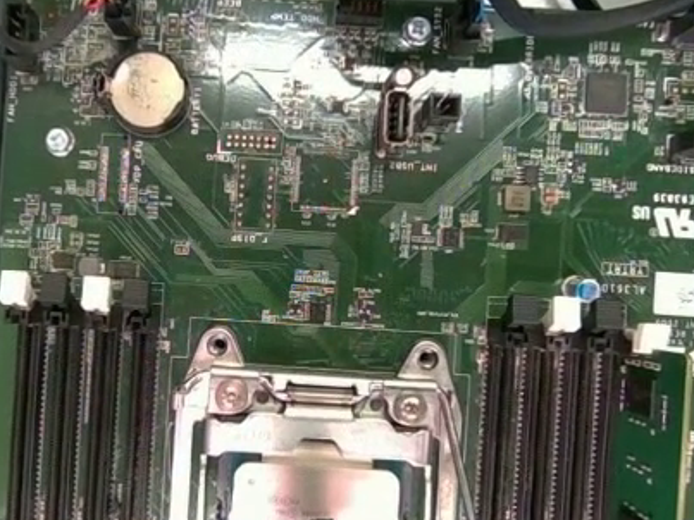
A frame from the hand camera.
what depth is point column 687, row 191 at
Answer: 19.5 cm
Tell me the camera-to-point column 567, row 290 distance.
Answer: 18.9 cm
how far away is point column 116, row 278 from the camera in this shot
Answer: 17.7 cm
